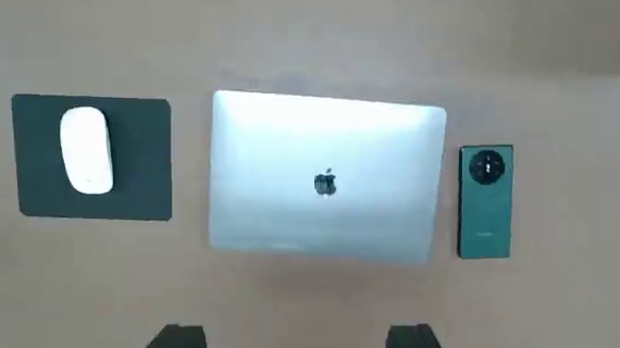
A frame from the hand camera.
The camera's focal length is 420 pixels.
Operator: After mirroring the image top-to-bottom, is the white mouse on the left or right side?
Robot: Left
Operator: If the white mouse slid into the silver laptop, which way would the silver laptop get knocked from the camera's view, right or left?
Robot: Right
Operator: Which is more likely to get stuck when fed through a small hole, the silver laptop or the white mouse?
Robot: The silver laptop
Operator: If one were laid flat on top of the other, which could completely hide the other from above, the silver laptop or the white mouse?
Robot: The silver laptop
